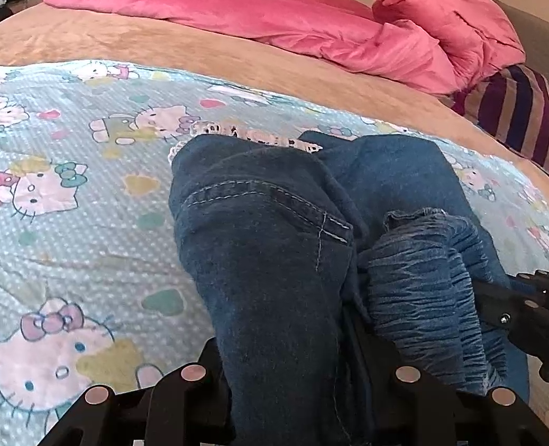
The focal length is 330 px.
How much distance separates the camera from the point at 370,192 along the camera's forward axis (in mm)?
165

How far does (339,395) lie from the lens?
8.1cm

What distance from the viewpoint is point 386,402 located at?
67 millimetres

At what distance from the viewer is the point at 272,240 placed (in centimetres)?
10.2

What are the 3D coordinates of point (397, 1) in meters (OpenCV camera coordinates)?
(0.318, -0.604, 0.682)

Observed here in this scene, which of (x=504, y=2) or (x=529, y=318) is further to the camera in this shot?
(x=504, y=2)

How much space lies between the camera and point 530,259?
0.338 meters

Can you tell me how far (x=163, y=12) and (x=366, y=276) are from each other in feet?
3.013

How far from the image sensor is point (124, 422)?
0.208 feet

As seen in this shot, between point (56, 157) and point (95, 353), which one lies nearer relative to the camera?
point (95, 353)

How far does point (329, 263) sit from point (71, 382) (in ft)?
0.518

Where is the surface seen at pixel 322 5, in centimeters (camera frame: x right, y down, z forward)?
(12.1, -61.6, 76.0)

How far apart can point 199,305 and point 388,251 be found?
5.29 inches

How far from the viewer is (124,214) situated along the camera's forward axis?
24.0 cm

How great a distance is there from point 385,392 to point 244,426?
1.42 inches

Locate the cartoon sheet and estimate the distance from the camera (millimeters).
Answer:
(39, 179), 236 millimeters

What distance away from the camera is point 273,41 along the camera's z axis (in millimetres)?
713

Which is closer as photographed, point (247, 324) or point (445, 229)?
point (247, 324)

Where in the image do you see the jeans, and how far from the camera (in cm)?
(272,264), 9.6 cm
